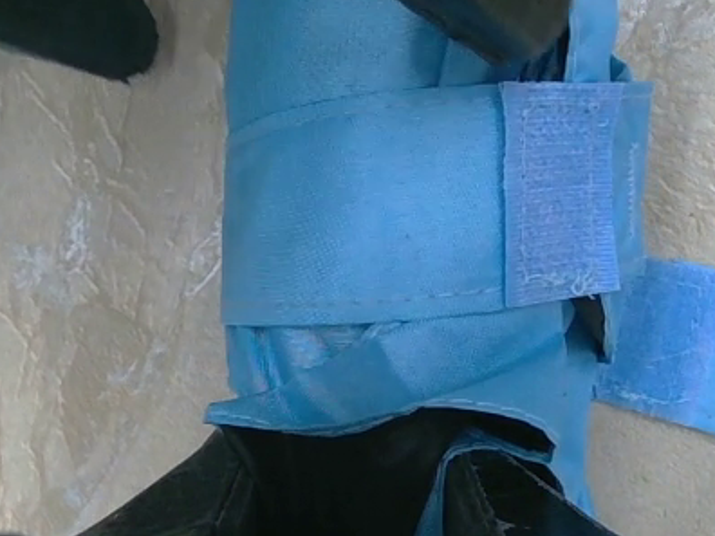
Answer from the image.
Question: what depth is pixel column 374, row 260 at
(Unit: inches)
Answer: Estimated at 4.2 in.

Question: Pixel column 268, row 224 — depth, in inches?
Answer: Depth: 4.5 in.

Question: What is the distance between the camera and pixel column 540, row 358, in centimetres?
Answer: Roughly 11.4 cm.

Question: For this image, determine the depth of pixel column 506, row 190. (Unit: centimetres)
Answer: Maybe 10.6 cm.

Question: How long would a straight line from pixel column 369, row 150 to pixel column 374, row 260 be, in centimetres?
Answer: That's roughly 1.5 cm.

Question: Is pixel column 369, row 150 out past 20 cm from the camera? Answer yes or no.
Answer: no

